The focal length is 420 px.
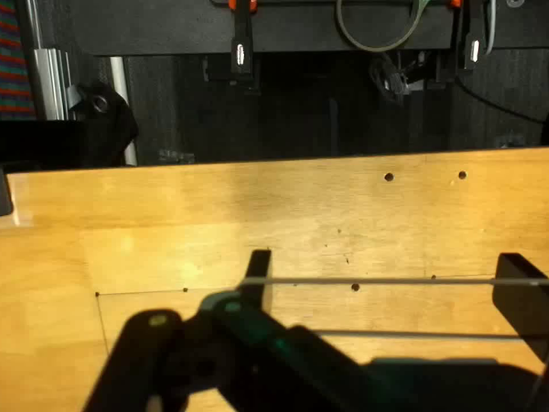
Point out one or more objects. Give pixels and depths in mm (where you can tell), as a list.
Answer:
- rubber band (395,280)
- wooden table (24,321): 517 mm

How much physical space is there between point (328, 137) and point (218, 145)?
0.328 metres

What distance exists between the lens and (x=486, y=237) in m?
0.457

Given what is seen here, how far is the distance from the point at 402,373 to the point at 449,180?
15.57 inches

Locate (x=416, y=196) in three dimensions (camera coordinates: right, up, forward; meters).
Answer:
(0.156, 0.010, 0.453)

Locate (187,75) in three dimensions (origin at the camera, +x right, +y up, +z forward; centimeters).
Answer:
(-24.8, 37.4, 122.6)

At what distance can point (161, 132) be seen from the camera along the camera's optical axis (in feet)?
4.153

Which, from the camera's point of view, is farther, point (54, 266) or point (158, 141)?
point (158, 141)

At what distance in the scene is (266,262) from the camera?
0.473 ft

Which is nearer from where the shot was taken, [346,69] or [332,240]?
[332,240]

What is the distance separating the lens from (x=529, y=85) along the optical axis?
1187 mm

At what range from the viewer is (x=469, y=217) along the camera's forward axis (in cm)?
45.4

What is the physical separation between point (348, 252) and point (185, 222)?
7.34 inches

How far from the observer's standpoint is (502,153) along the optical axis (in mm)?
436

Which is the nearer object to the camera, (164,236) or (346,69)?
(164,236)

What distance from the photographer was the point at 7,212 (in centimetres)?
48.4

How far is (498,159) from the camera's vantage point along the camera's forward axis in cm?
43.8

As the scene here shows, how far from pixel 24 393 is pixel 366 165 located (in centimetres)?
49.5
